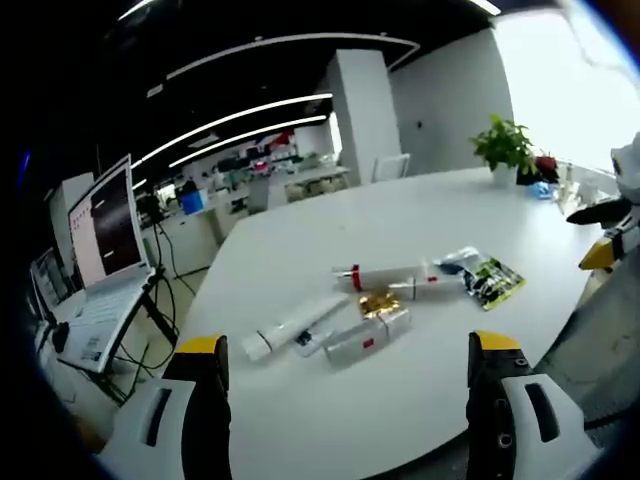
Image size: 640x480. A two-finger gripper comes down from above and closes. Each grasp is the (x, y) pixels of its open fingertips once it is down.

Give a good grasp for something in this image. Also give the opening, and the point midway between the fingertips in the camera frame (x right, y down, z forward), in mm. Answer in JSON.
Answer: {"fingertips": [[292, 309], [324, 326]], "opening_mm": 76, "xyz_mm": [-52, 113, 319]}

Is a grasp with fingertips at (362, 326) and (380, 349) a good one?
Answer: Yes

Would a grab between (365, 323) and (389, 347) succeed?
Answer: Yes

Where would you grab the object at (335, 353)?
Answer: [[362, 318], [386, 355]]

